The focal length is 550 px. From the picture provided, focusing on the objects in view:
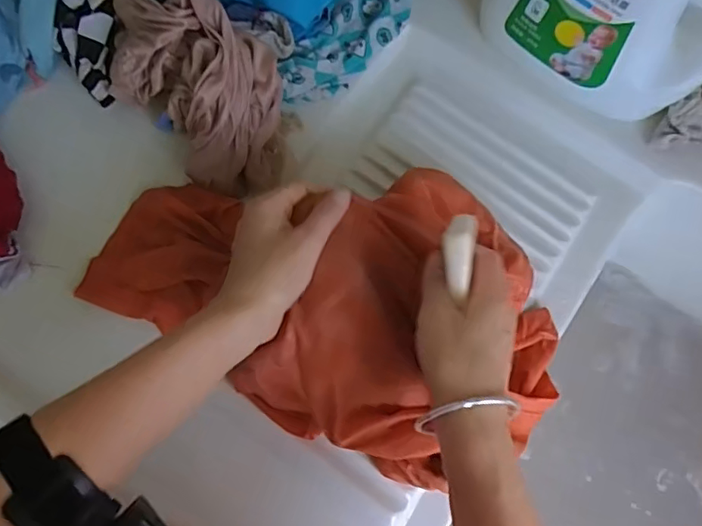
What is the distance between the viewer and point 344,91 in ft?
1.590

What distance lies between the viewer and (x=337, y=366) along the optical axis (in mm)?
345

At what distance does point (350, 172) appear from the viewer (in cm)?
47.8

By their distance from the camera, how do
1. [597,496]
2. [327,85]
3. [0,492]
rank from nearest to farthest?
[0,492] → [327,85] → [597,496]

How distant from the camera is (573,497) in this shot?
0.579 meters

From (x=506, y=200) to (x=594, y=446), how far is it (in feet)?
0.950

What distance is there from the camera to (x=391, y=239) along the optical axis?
387 millimetres

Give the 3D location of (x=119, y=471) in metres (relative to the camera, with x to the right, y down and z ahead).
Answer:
(-0.126, 0.114, 0.292)

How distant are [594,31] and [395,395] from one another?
30.3 cm

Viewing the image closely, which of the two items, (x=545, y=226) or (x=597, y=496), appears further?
(x=597, y=496)

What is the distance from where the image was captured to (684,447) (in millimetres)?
590

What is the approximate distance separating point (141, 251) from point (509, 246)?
0.287 metres

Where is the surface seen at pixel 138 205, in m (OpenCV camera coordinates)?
(-0.173, -0.047, 0.438)

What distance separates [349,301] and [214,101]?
186mm

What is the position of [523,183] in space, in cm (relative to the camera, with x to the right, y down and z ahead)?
(15.1, -7.1, 50.0)

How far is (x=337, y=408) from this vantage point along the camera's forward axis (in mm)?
355

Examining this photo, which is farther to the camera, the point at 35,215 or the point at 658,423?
the point at 658,423

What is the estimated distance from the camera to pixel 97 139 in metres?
0.459

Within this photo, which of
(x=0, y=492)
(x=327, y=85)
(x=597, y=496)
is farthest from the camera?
(x=597, y=496)

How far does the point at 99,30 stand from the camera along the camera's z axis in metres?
0.428

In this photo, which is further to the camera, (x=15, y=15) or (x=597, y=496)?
(x=597, y=496)

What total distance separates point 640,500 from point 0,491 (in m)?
0.578

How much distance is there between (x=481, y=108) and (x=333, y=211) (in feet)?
0.747
